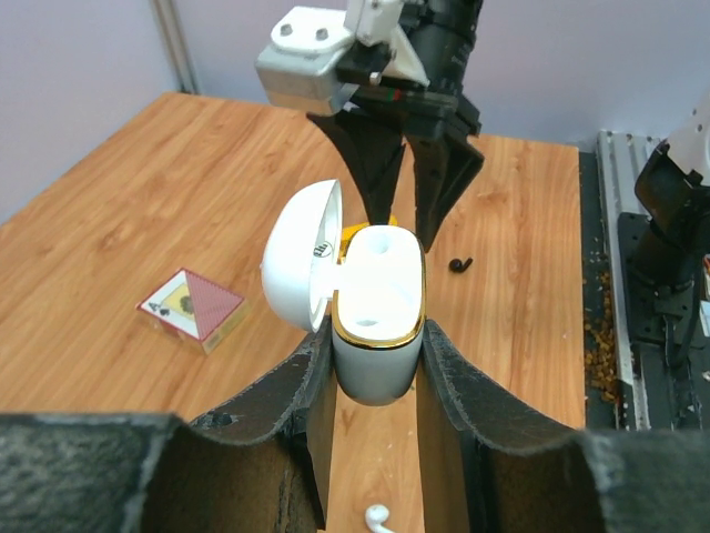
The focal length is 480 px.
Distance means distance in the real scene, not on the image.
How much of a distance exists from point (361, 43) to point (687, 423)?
41.6 cm

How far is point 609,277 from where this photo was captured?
1.752 feet

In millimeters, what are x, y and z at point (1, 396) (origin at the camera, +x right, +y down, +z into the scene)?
(-323, 120, 455)

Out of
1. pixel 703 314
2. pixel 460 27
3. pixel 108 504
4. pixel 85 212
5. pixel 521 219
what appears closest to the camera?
pixel 108 504

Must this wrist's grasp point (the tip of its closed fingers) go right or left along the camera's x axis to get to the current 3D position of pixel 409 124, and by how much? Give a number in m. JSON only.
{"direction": "right", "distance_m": 0.022}

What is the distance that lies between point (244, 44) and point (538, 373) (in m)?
0.711

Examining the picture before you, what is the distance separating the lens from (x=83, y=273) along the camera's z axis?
0.561m

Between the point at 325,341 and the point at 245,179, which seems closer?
the point at 325,341

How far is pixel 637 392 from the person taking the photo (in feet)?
1.406

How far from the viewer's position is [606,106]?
709 mm

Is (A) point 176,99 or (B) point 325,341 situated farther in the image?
(A) point 176,99

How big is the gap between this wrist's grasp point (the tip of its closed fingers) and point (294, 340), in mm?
345

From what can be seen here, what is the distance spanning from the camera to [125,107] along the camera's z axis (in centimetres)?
79.1

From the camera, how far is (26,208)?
0.649 metres

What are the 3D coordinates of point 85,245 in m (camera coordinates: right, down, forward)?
(-0.323, -0.025, 0.594)

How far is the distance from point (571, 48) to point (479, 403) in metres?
0.734

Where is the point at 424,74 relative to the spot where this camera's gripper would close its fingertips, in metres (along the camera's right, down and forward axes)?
(0.029, -0.120, 0.104)

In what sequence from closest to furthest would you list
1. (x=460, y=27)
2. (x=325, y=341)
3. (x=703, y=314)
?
(x=325, y=341)
(x=460, y=27)
(x=703, y=314)

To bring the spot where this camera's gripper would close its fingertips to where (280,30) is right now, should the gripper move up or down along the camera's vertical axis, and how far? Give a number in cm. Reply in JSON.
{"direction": "up", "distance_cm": 12.7}

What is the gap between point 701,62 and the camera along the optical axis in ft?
2.066

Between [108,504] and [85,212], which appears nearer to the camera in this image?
[108,504]

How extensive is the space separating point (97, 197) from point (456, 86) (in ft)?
1.809

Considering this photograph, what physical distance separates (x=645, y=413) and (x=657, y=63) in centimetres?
50.9

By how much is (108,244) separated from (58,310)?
103 millimetres

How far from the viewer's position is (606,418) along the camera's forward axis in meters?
0.424

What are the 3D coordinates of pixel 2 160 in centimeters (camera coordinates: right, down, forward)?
(-43.7, -13.2, 61.9)

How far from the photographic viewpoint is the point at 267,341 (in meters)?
0.485
